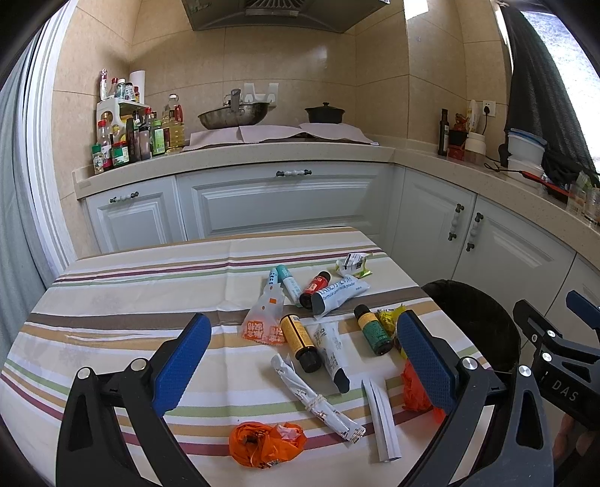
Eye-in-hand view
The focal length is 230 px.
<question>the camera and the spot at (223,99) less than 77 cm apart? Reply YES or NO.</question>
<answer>NO</answer>
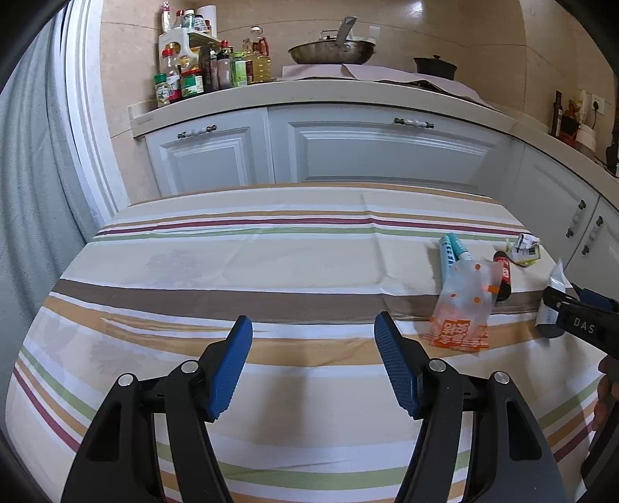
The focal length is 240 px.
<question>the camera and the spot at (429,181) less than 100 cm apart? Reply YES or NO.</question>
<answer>YES</answer>
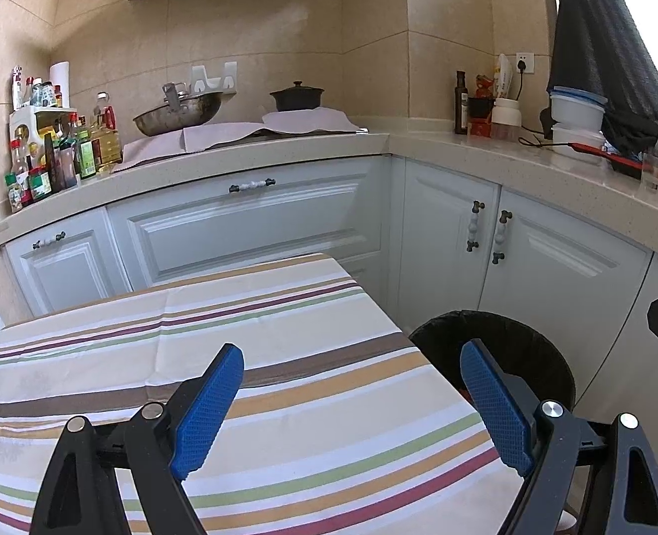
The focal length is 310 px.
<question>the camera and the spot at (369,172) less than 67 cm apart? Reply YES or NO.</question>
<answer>NO</answer>
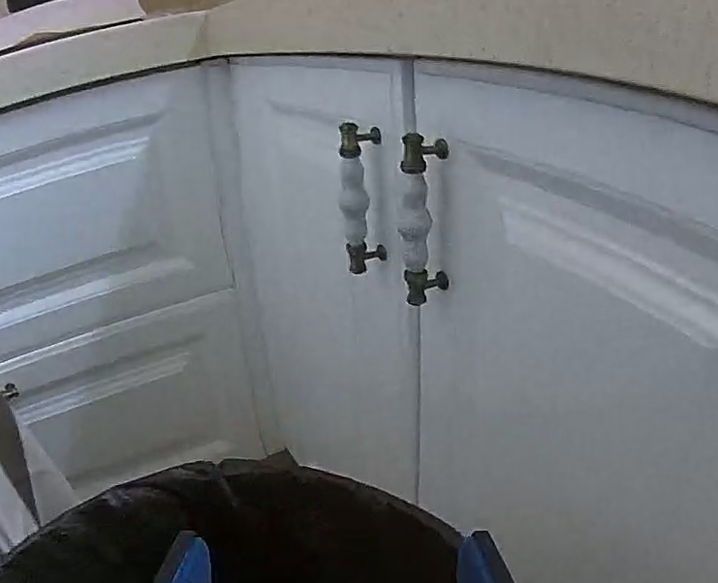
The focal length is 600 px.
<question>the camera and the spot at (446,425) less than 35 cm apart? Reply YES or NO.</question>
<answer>NO</answer>
